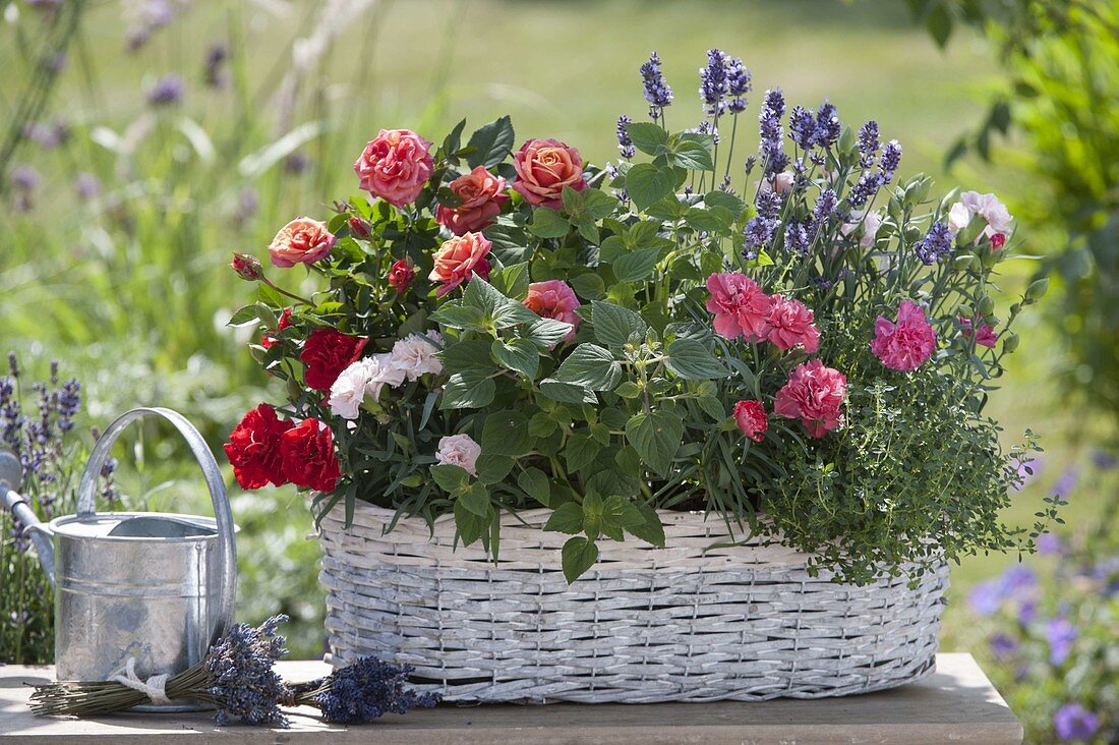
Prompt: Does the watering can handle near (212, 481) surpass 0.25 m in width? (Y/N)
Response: N

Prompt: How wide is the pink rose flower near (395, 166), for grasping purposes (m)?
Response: 0.06 m

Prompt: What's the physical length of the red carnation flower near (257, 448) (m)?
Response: 0.07 m

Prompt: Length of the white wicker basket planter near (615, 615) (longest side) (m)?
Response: 0.47 m

